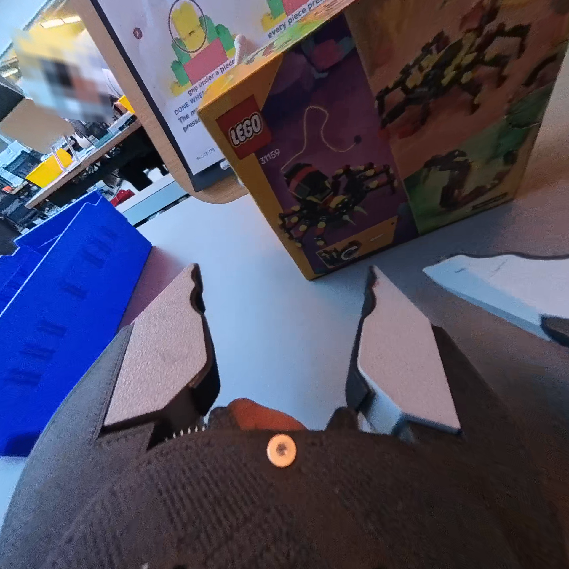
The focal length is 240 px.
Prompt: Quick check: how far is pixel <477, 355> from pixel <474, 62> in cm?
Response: 13.9 centimetres.

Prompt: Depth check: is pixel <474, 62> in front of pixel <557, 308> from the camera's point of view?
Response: No.

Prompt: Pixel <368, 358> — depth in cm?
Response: 7.4 centimetres.

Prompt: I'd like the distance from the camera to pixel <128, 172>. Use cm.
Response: 191.4 centimetres.

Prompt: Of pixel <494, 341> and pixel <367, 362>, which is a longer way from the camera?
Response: Pixel <494, 341>.

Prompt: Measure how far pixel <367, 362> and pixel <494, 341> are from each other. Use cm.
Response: 10.6 centimetres.

